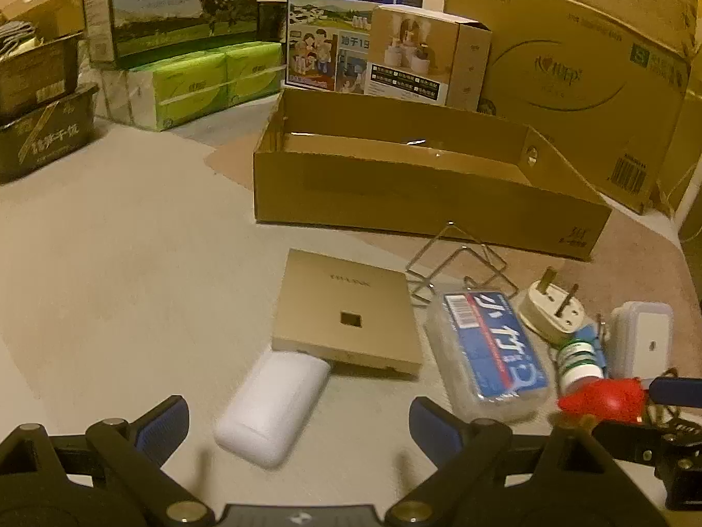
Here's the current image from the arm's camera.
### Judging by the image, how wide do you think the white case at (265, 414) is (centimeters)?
3.8 centimeters

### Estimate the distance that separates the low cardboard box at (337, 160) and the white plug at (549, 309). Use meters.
0.193 meters

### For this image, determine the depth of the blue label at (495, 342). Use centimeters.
20.1 centimeters

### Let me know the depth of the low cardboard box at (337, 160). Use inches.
10.7 inches

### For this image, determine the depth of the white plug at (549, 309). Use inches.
9.4 inches

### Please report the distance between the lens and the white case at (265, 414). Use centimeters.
18.3 centimeters

